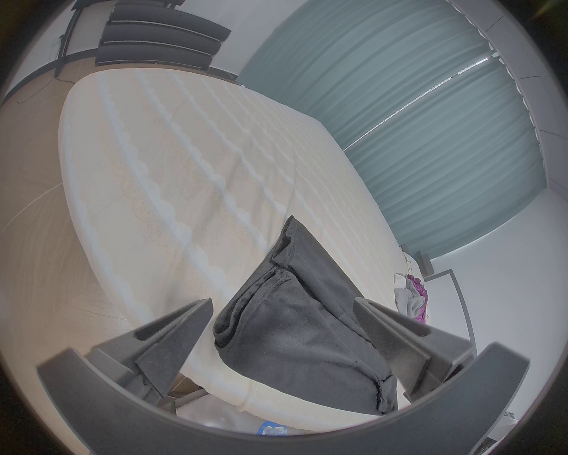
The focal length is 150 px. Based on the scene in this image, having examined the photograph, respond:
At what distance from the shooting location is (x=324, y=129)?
1176mm

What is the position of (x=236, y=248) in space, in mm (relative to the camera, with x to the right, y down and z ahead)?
(-54, 25, 174)

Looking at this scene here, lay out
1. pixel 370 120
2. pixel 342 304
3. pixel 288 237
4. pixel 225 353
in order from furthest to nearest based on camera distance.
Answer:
pixel 370 120, pixel 342 304, pixel 288 237, pixel 225 353

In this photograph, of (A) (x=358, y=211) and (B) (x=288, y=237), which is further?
(A) (x=358, y=211)

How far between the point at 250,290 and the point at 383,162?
171.3 centimetres

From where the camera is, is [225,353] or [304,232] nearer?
[225,353]

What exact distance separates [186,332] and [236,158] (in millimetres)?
240

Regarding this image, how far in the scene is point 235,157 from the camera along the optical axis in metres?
0.234

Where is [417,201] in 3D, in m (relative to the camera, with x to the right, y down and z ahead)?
(1.426, -0.273, 1.301)

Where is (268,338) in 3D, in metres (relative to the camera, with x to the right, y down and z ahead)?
(-0.015, 0.117, 0.140)

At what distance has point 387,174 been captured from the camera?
1.343 metres

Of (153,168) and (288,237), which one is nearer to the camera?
(153,168)

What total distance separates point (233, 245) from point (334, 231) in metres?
0.268

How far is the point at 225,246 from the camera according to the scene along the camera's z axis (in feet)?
0.542

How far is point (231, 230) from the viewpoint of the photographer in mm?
179

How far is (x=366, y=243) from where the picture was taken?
51.3 centimetres

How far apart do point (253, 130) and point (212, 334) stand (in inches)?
14.95

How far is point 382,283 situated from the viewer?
48.2 centimetres

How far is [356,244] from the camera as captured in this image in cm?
43.7

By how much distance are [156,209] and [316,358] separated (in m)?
0.254

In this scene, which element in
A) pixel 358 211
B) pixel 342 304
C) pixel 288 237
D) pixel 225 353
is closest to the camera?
pixel 225 353

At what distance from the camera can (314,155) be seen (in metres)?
0.534
